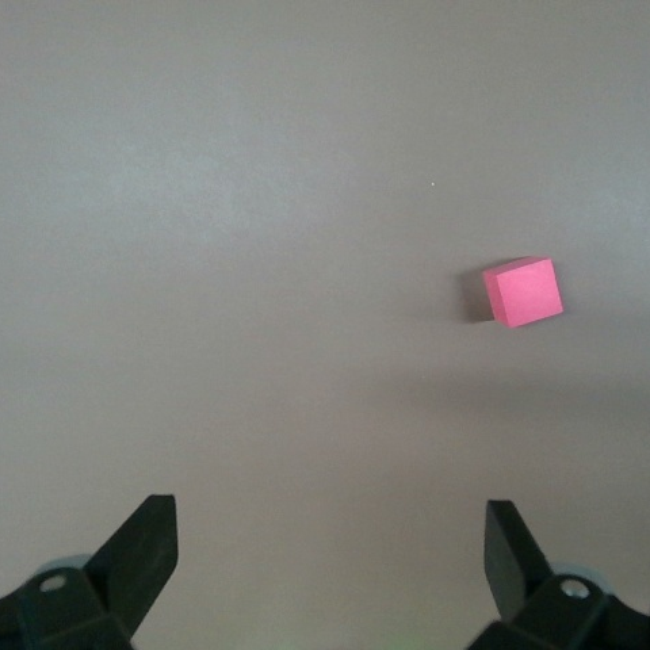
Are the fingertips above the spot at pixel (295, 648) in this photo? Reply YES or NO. YES.
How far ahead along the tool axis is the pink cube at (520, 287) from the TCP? Roughly 38.9 centimeters ahead of the tips.
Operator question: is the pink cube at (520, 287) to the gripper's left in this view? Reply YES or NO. NO
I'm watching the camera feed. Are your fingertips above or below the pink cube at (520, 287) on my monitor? The fingertips appear below the pink cube at (520, 287) in the image.
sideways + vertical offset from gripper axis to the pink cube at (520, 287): Go 17.2 centimeters right and 7.3 centimeters up.
